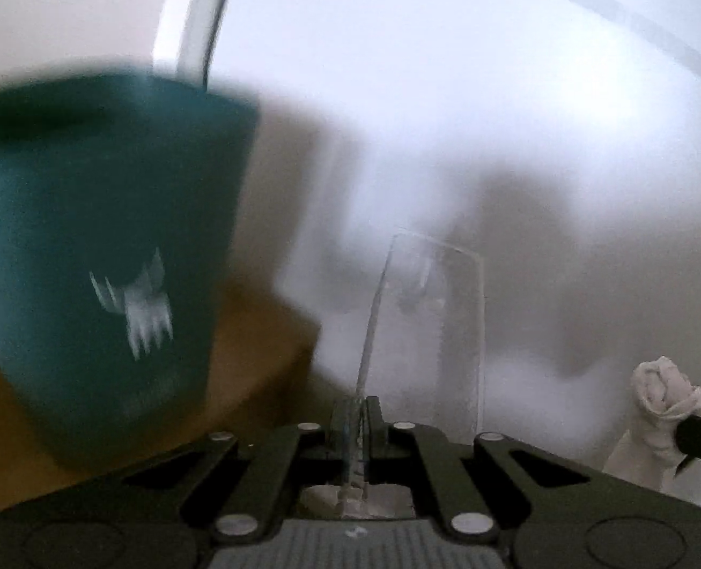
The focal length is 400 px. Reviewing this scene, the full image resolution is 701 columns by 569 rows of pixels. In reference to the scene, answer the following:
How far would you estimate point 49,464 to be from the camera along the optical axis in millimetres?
215

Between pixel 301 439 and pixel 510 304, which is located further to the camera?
pixel 510 304

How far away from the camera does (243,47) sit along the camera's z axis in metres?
0.43

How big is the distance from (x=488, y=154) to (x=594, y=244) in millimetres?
131

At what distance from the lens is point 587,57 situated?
0.26 metres

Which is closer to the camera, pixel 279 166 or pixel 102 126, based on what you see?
pixel 102 126

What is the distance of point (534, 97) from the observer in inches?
11.93

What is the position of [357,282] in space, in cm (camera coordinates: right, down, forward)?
(0.8, -0.2, 47.4)

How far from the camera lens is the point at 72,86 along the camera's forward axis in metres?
0.23

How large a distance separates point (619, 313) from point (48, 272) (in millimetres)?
447

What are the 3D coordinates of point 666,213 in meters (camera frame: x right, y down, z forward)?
(0.282, -0.071, 0.269)

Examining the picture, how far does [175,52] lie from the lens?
0.43 m

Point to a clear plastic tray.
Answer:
(431,329)

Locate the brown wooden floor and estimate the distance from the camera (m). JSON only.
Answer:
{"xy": [262, 350], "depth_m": 0.479}

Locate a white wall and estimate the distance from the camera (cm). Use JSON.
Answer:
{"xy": [520, 140], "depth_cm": 32.4}

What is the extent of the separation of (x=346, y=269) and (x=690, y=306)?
1.271ft

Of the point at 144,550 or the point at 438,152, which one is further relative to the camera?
the point at 438,152

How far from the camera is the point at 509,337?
40.2cm

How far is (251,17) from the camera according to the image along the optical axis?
1.352 ft

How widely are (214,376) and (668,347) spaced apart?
48.1 cm

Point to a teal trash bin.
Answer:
(86, 274)
